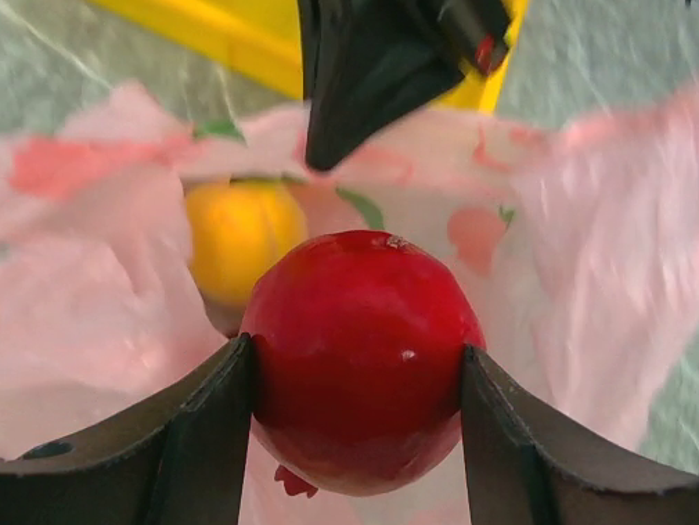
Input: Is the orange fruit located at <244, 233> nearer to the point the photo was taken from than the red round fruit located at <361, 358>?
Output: No.
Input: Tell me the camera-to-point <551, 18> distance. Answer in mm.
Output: 520 millimeters.
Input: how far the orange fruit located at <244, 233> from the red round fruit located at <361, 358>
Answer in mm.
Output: 136 millimeters.
